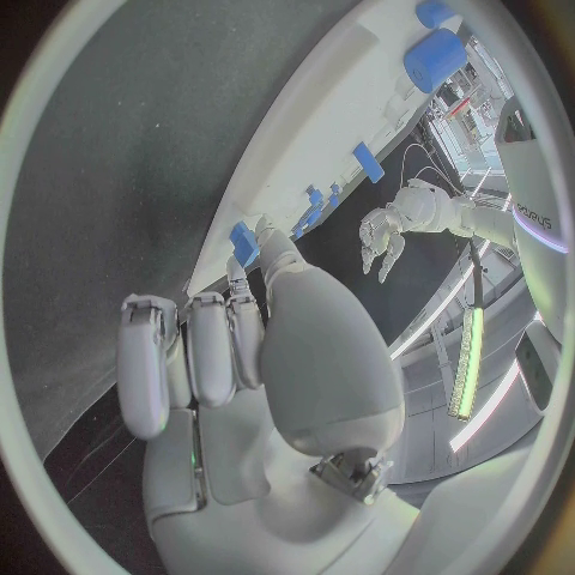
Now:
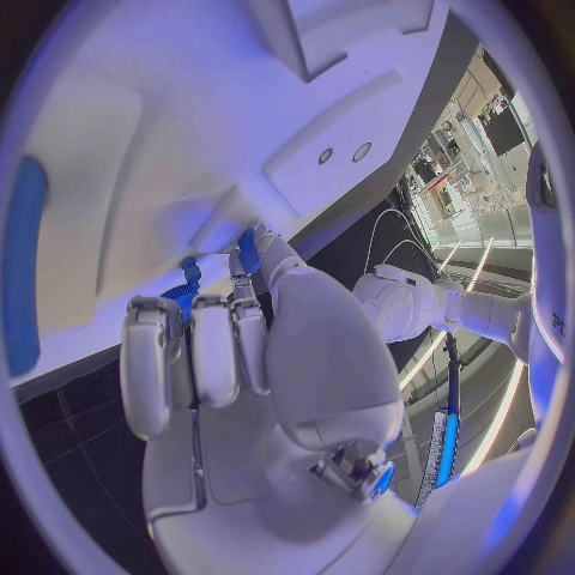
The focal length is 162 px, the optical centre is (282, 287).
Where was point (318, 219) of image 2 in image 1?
hidden
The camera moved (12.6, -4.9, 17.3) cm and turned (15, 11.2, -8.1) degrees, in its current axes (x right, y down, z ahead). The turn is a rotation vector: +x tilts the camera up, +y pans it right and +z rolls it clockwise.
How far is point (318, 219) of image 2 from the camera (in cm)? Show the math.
Same point in image 1: hidden, so can't triangulate
Estimated depth ≈ 25.5 cm
